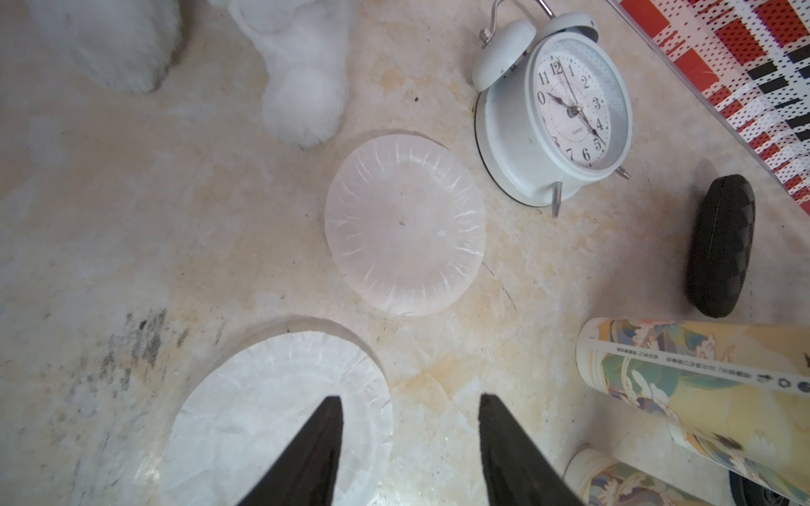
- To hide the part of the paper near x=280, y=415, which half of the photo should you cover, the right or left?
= left
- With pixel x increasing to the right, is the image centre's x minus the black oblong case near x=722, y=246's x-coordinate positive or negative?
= negative
